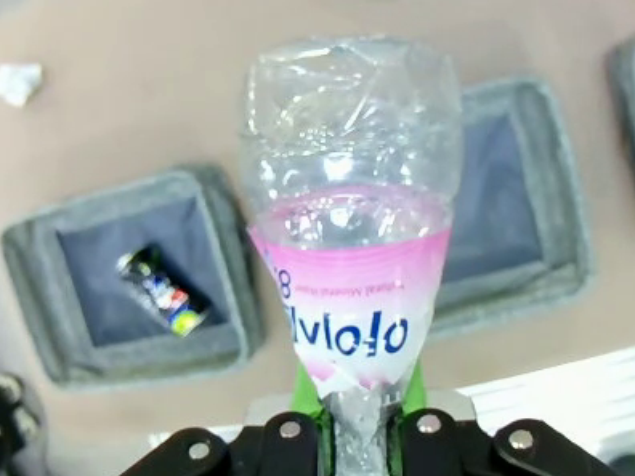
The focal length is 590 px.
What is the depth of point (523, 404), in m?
0.78
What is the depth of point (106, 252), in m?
0.69
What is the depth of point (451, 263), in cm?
61.2
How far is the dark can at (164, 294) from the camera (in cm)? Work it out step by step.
True size ≈ 11.0 cm
Opposite edges: (129, 253), (193, 327)
Size in the image = √((193 - 129)² + (327 - 253)²) = 98 px
Depth = focal length × true size / size in the image = 590 × 11.0 / 98 = 66.2 cm
